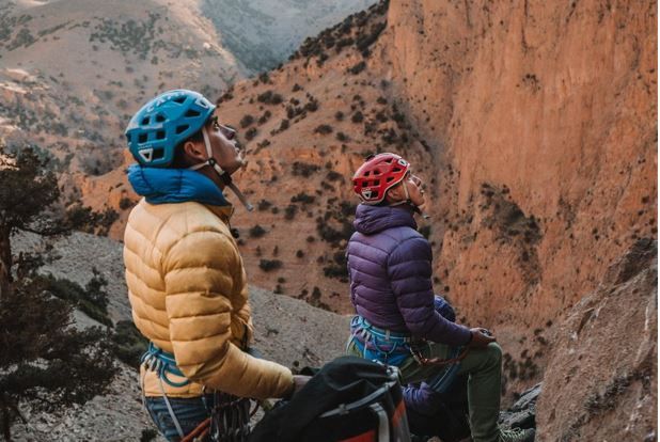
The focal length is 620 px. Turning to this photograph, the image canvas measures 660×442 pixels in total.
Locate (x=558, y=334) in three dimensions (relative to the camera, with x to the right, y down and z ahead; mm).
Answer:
(2185, 1090, 5965)

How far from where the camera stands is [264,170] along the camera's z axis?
124ft

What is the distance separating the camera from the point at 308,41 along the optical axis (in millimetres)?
50250

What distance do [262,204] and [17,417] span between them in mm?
26919

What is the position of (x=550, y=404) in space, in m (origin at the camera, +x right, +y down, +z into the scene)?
(1.72, 1.43, 4.86)

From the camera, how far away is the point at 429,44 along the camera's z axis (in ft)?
121

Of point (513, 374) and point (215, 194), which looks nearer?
point (215, 194)

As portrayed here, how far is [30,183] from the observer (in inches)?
448

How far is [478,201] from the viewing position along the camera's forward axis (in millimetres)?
27688

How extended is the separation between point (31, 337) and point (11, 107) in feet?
232

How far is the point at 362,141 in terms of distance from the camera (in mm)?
36375

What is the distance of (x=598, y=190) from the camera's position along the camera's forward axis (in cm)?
2031

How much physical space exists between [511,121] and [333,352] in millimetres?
12804

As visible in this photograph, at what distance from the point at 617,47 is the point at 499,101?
6493 mm

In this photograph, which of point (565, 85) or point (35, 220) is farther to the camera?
point (565, 85)

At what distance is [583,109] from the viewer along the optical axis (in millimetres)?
22812

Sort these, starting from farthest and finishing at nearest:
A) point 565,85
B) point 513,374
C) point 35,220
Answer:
point 565,85 → point 513,374 → point 35,220

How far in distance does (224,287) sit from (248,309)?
0.41 meters

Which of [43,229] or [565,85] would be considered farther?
[565,85]

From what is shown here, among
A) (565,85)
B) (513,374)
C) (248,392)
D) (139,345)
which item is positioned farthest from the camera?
(565,85)

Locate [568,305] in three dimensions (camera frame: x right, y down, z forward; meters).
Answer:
(7.59, 2.70, 19.80)

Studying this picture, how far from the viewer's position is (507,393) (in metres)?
18.3

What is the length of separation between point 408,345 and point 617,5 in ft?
74.2
